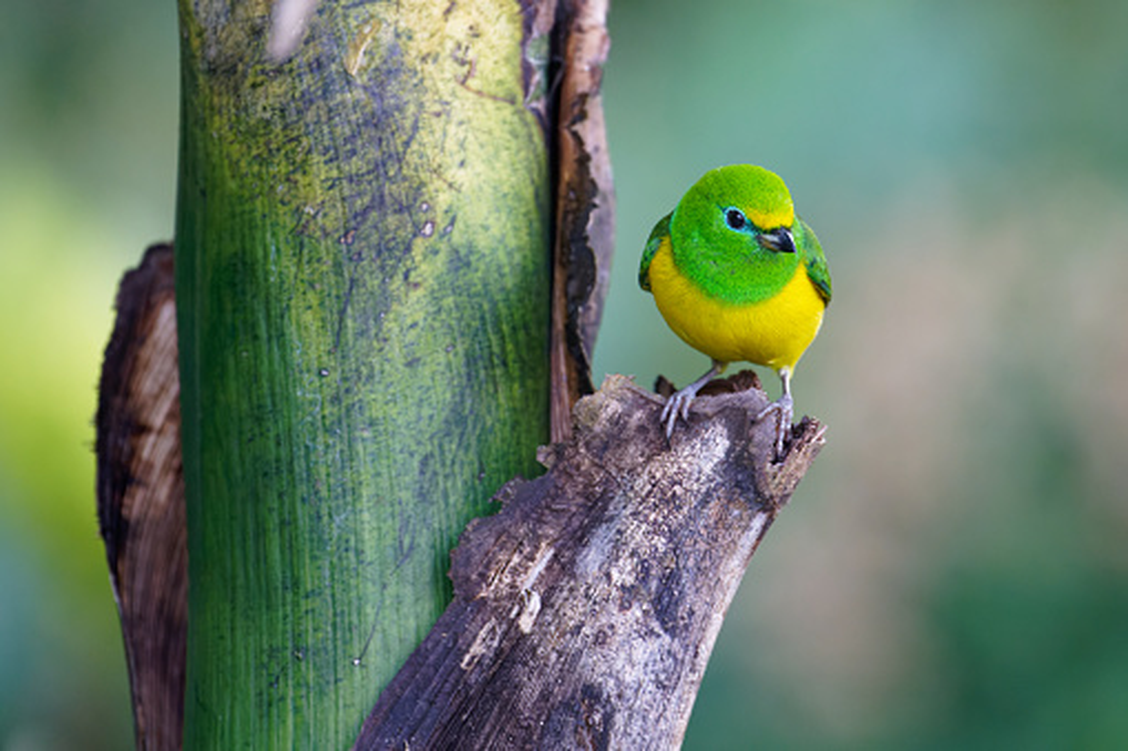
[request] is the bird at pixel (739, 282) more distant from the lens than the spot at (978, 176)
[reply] nope
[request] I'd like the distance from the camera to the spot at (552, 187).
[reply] Somewhere near 13.1 inches.
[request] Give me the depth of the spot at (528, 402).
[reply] 12.6 inches from the camera.
